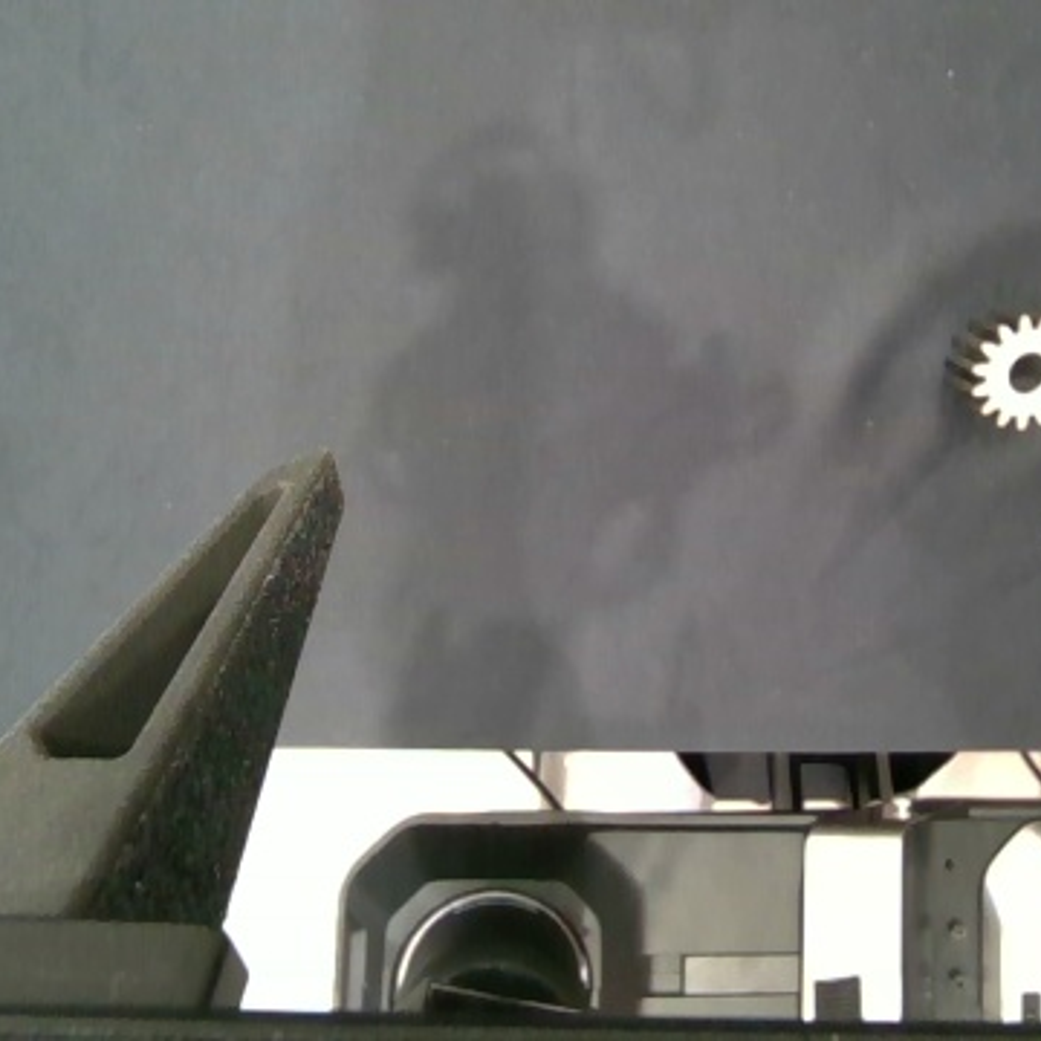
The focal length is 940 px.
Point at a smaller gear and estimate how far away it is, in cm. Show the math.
Pixel: (1013, 362)
Opposite edges: (1010, 320), (1024, 429)
Apparent span = sqrt((1024 - 1010)**2 + (429 - 320)**2) = 110 px
Actual span ~ 4.0 cm
Depth = focal length * actual span / apparent span = 940 * 4.0 / 110 = 34.2 cm
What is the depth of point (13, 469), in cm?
34.4
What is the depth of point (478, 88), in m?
0.31
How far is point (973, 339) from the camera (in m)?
0.35
